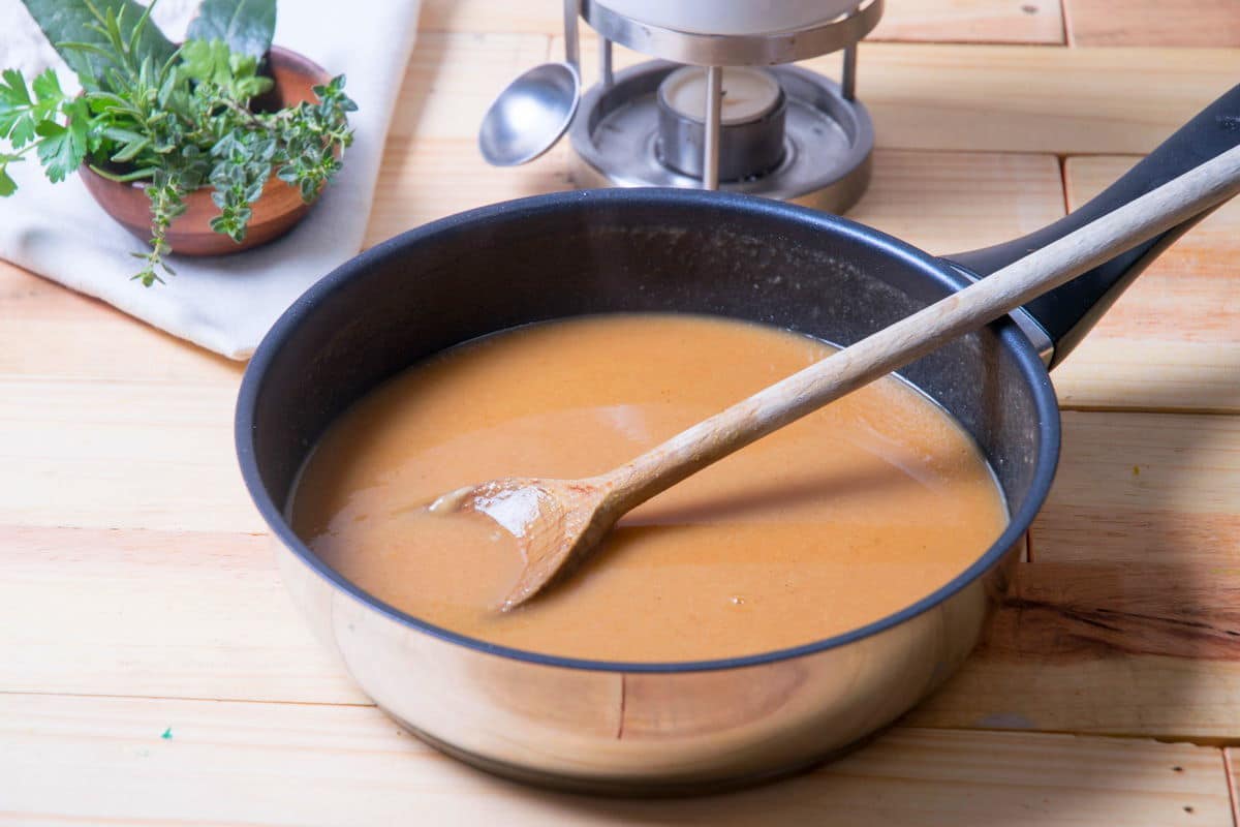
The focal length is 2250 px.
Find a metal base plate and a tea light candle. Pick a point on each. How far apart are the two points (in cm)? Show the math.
Metal base plate: at (800, 173), depth ≈ 77.0 cm
Tea light candle: at (736, 93), depth ≈ 76.6 cm
Gap in the image plane ≈ 3.5 cm
Depth gap = 77.0 - 76.6 = 0.4 cm
Straight-line distance = sqrt(gap in the image plane^2 + depth gap^2) = sqrt(3.5^2 + 0.4^2) = 3.5 cm
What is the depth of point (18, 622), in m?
0.62
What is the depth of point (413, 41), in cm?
83.6
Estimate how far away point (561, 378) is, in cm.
67.7
